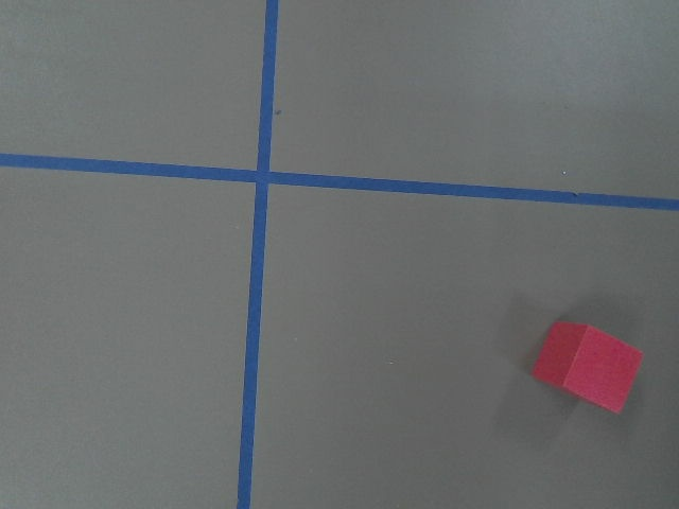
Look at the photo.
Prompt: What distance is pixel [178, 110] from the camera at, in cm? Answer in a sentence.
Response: Looking through the camera, pixel [178, 110] is about 40.2 cm away.

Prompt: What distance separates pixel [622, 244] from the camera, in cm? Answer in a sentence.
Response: The camera is separated from pixel [622, 244] by 42.9 cm.

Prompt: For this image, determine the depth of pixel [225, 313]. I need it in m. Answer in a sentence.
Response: In this image, the depth of pixel [225, 313] is roughly 0.396 m.

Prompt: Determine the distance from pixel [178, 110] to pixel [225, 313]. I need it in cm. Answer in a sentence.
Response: Pixel [225, 313] lies at a distance from pixel [178, 110] of about 17.0 cm.

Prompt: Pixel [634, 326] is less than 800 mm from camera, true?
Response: Yes

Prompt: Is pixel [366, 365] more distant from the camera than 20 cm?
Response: Yes

